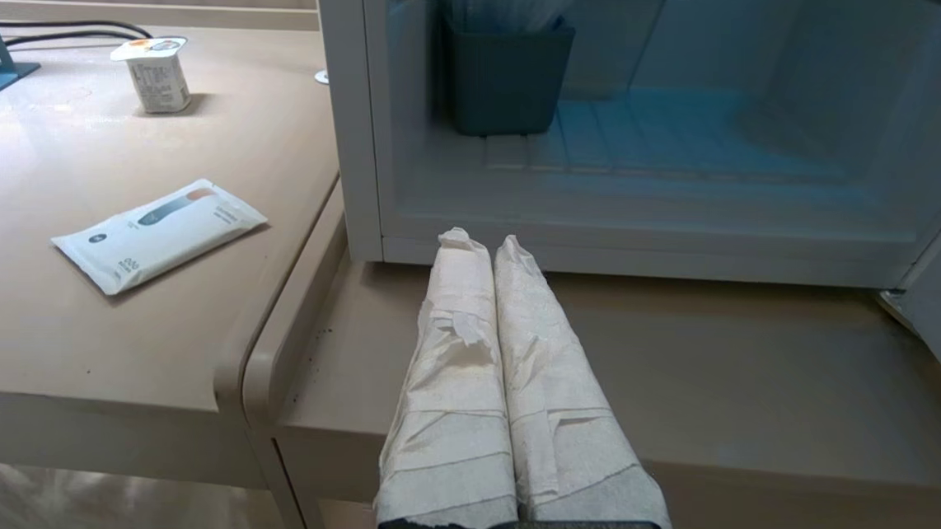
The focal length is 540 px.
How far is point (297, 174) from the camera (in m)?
0.47
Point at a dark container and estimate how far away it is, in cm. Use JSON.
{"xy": [505, 67], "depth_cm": 37.0}
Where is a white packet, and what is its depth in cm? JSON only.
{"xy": [161, 233], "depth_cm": 39.4}
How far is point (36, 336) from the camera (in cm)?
32.4
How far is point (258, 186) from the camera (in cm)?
45.7
